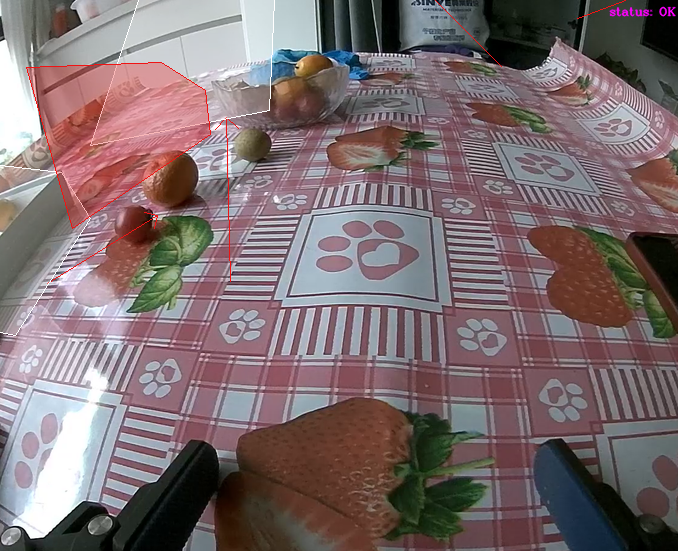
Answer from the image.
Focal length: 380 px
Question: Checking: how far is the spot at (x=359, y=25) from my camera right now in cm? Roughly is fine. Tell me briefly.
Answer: Roughly 107 centimeters from the viewpoint.

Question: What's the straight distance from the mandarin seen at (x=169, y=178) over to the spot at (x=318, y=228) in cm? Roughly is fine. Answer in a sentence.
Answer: They're about 11 centimeters apart.

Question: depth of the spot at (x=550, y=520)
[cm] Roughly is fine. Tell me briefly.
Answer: Somewhere near 8 centimeters.

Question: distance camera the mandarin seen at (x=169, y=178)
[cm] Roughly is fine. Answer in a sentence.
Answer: It's 22 centimeters away.

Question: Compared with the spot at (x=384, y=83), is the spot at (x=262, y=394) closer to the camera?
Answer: Yes.

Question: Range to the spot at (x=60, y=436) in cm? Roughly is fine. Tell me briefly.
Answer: About 12 centimeters from the camera.

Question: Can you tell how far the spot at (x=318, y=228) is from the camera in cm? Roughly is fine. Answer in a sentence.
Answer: I'd estimate 20 centimeters.

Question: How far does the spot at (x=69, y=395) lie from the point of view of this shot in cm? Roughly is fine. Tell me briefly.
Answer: Around 13 centimeters.

